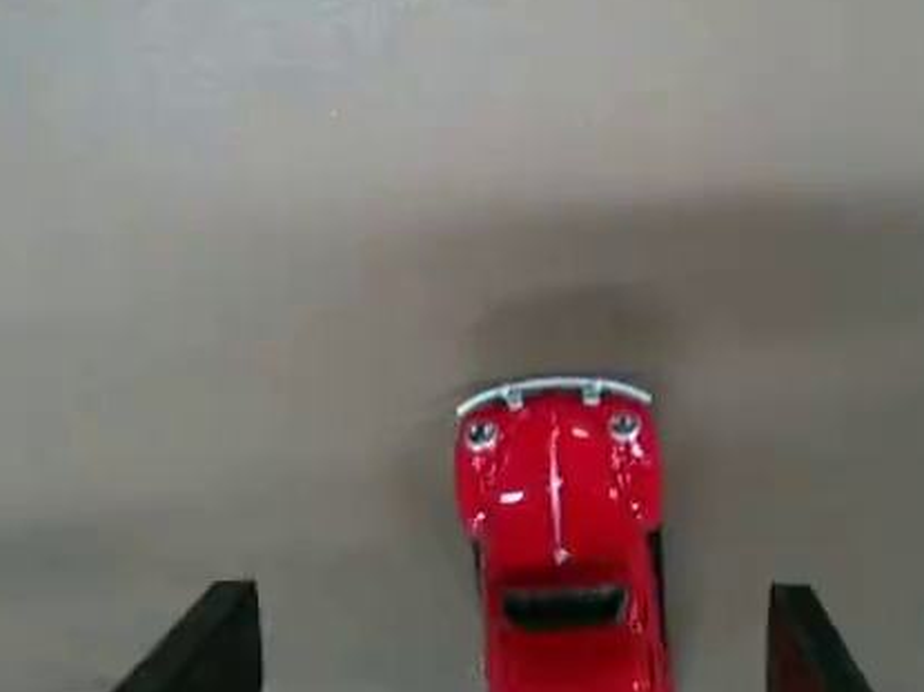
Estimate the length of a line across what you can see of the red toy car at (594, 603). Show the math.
Physical span ≈ 3.8 cm
Edges: (484, 611), (662, 599)
Span in the image = √((662 - 484)² + (611 - 599)²) = 178 px
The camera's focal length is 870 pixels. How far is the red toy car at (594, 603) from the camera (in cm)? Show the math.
Depth = focal length × physical span / span in the image = 870 × 3.8 / 178 = 18.6 cm
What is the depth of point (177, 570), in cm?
21.6
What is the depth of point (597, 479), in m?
0.180
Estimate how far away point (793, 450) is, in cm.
20.4
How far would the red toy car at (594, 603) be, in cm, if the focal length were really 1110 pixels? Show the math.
Depth = focal length × physical span / span in the image = 1110 × 3.8 / 178 = 23.7 cm
